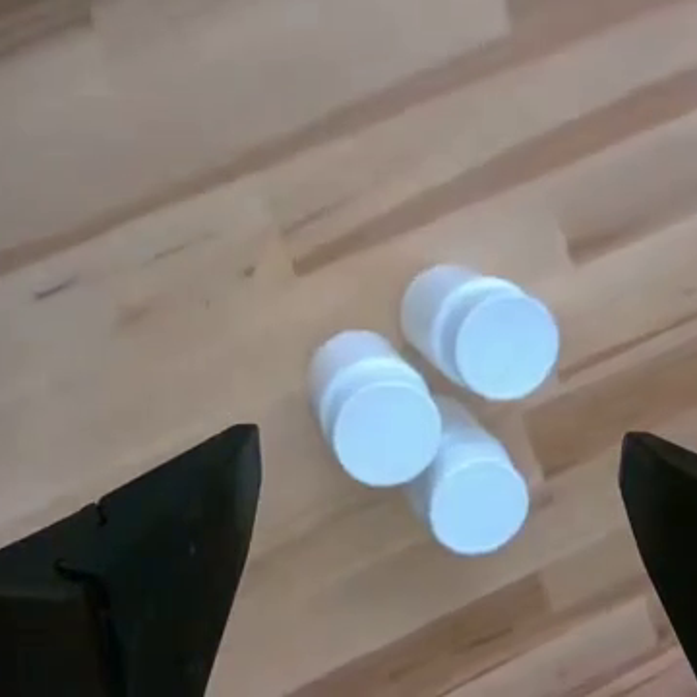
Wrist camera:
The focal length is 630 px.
Only counting the approach direction, the white bottle at x=477, y=326 is forward of the fingertip plane by 9.4 centimeters.
Looking down the gripper's axis, the fingertips are behind the white cap at x=374, y=405 by 8.5 centimeters.
Relative to the jaws, the side-to-side position of the white bottle at x=477, y=326 is 1.6 centimeters to the right.
Relative to my fingers, the white cap at x=374, y=405 is on my left.
